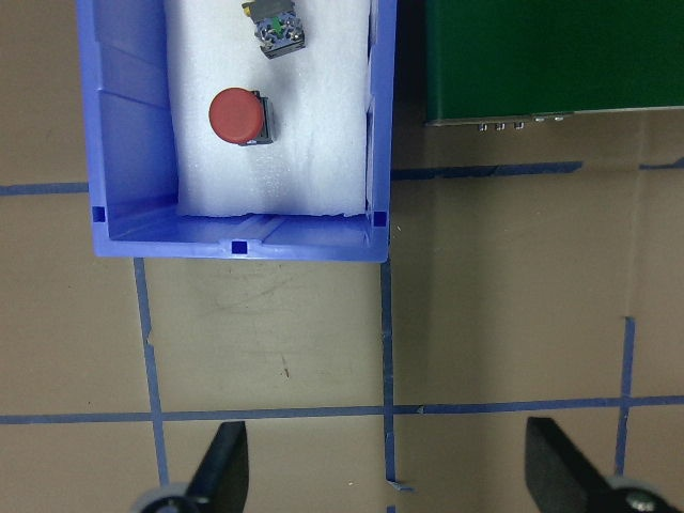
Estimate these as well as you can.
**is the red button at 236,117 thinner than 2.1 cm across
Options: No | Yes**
No

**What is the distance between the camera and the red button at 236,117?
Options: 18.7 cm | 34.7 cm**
34.7 cm

